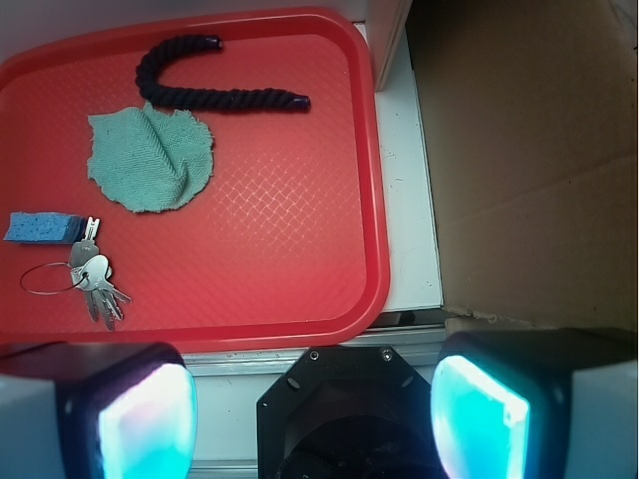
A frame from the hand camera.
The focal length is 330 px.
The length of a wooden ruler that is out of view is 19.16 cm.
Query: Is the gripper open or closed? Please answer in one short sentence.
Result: The gripper is open.
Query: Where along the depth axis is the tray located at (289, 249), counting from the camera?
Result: 28.0 centimetres
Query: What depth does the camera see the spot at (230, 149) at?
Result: 28.9 centimetres
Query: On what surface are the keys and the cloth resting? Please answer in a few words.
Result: A red plastic tray
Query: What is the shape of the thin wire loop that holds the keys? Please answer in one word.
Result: Round
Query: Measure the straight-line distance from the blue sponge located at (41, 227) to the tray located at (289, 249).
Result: 21.2 centimetres
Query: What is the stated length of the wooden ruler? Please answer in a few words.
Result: 19.16 cm
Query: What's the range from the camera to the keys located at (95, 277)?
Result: 27.9 centimetres
